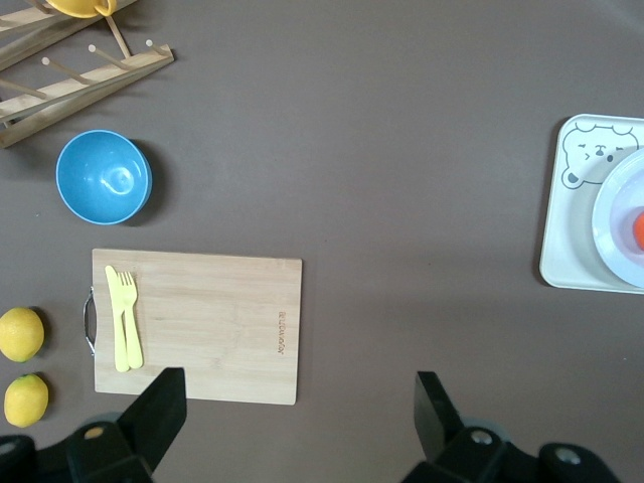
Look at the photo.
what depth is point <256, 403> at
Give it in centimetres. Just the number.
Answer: 63.3
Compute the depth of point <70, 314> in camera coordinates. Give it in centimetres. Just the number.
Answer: 63.2
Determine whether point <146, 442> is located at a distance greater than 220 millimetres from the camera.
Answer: No
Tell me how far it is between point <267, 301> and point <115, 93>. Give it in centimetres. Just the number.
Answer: 39.7
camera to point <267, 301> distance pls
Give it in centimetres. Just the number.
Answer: 61.1
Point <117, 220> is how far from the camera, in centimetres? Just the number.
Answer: 56.5
